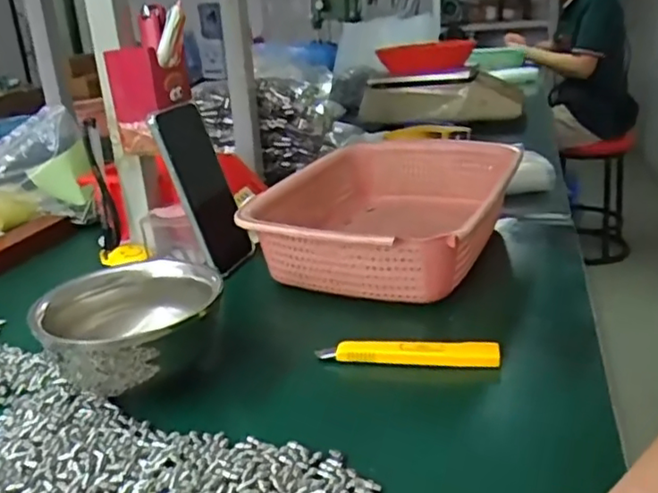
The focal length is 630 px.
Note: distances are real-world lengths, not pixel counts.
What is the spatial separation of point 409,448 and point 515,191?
0.452m

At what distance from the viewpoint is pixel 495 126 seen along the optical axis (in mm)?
1258

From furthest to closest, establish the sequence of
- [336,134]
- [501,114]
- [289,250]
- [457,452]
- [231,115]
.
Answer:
[501,114]
[336,134]
[231,115]
[289,250]
[457,452]

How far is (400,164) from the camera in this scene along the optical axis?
74.4cm

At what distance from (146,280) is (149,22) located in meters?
0.288

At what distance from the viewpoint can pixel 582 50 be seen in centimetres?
226.5

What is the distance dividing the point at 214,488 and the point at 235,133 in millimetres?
676

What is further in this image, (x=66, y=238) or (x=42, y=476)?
(x=66, y=238)

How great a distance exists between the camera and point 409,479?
1.345ft

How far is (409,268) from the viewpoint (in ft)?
1.643

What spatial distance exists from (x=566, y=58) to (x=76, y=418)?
2.270 m

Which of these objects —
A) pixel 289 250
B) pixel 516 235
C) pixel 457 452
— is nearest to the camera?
pixel 457 452

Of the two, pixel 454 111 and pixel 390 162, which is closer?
pixel 390 162

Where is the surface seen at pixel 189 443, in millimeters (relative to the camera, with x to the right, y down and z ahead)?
(-83, 118, 375)

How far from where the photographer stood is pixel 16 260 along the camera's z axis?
756mm

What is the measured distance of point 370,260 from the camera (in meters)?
0.510

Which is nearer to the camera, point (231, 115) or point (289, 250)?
point (289, 250)

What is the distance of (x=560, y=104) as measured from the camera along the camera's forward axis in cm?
244.2

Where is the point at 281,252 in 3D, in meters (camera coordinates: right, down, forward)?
(-0.042, 0.005, 0.548)

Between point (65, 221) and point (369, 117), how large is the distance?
74.6 centimetres

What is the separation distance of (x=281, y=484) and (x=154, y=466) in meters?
0.076

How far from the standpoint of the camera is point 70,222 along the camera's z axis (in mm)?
758

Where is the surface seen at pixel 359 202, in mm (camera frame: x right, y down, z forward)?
(36, -52, 738)
